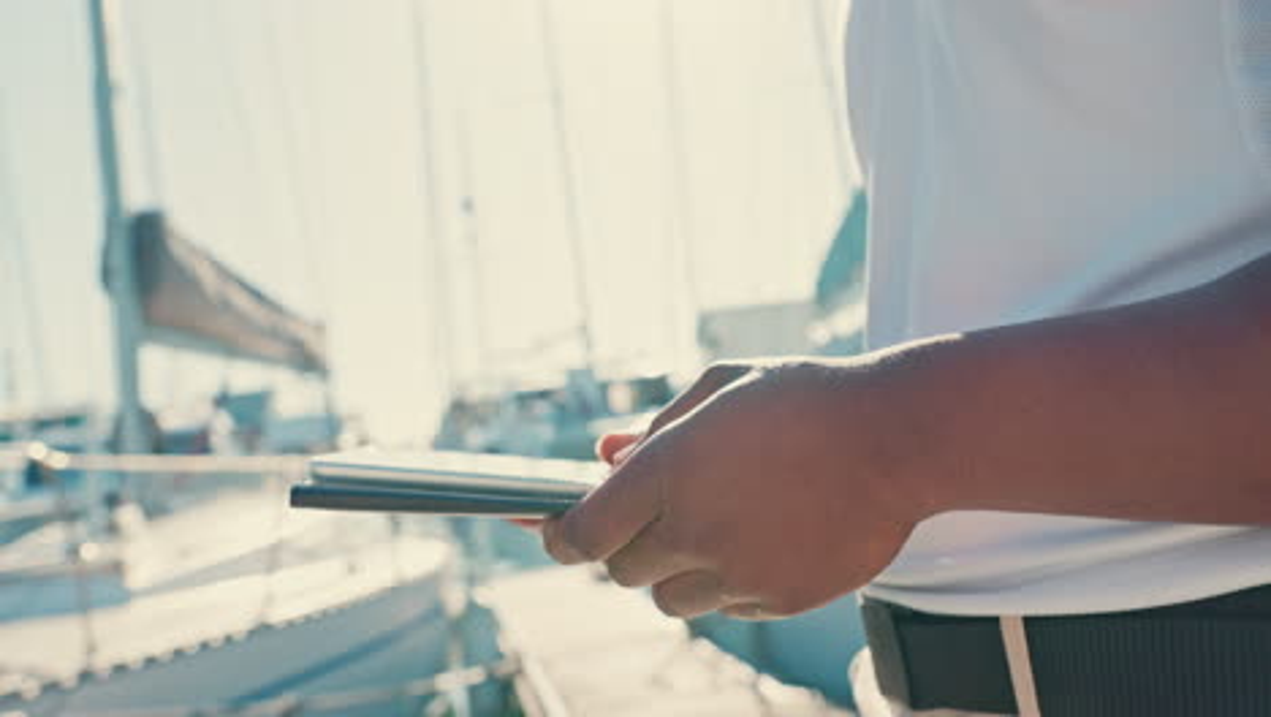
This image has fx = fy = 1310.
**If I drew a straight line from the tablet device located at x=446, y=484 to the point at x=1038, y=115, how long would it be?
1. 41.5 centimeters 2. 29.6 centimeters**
2

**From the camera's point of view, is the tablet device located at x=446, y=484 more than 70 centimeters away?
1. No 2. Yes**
1

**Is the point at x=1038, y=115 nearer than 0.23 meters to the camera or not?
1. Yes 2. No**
2

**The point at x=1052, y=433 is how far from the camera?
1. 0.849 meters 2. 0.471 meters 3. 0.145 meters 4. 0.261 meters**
2

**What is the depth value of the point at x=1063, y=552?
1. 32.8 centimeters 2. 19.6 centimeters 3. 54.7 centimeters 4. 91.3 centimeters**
3

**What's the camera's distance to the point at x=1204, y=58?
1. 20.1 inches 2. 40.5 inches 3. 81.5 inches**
1

